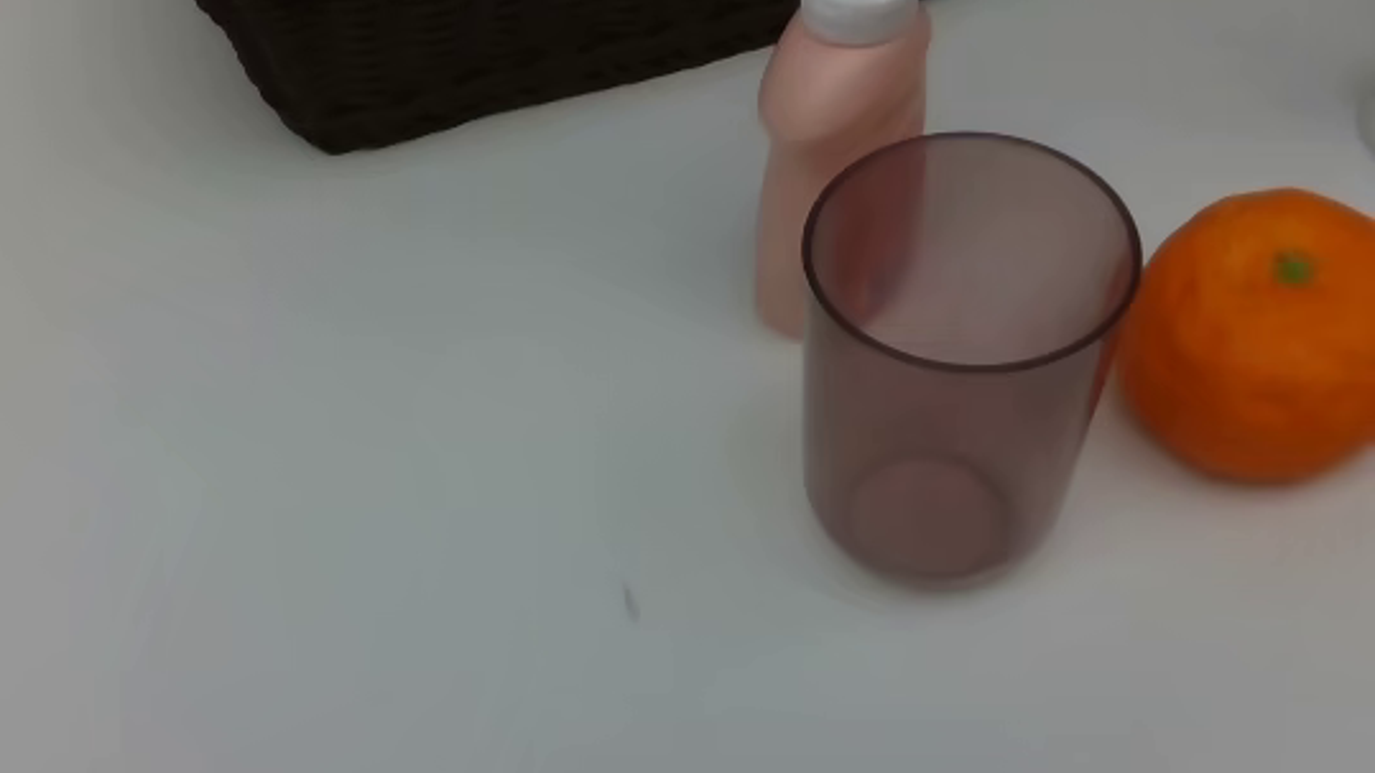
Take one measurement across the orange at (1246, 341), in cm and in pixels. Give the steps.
True span ≈ 7.4 cm
Edge pixels: (1246, 195), (1246, 480)
Apparent span = 480 − 195 = 285 px
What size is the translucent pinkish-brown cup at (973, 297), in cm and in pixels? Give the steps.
True span ≈ 10.8 cm
Edge pixels: (973, 136), (973, 580)
Apparent span = 580 − 136 = 444 px
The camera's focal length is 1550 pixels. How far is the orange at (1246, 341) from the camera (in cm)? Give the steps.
Depth = focal length × true span / apparent span = 1550 × 7.4 / 285 = 40.2 cm
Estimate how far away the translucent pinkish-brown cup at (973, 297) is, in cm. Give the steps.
Depth = focal length × true span / apparent span = 1550 × 10.8 / 444 = 37.7 cm
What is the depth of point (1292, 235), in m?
0.39
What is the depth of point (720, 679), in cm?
38.9
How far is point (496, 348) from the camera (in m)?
0.46
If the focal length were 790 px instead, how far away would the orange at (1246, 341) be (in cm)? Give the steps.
Depth = focal length × true span / apparent span = 790 × 7.4 / 285 = 20.5 cm
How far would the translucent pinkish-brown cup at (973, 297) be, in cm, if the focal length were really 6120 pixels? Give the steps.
Depth = focal length × true span / apparent span = 6120 × 10.8 / 444 = 148.9 cm
